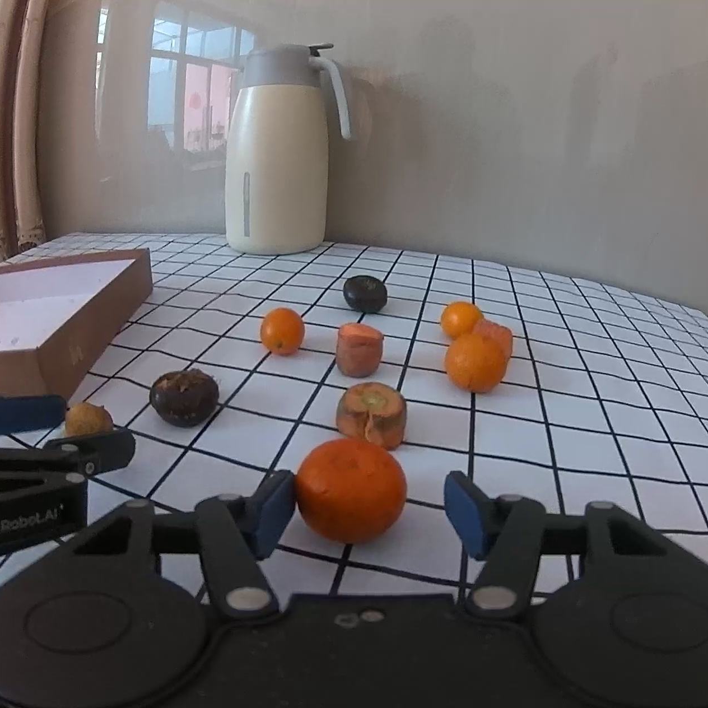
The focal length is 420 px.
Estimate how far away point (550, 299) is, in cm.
43.3
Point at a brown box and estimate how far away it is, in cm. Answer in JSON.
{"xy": [26, 327], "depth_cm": 29.2}
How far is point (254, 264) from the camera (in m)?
0.461
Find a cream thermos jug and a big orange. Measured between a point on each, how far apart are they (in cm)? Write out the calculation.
Cream thermos jug: at (275, 175), depth ~ 43.7 cm
Big orange: at (350, 484), depth ~ 14.3 cm
Offset in the image plane ~ 29.5 cm
Depth offset = 43.7 - 14.3 = 29.4 cm
Distance = sqrt(offset in the image plane**2 + depth offset**2) = sqrt(29.5**2 + 29.4**2) = 41.6 cm
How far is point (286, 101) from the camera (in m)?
0.397
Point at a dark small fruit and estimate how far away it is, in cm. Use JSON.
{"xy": [182, 397], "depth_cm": 20.6}
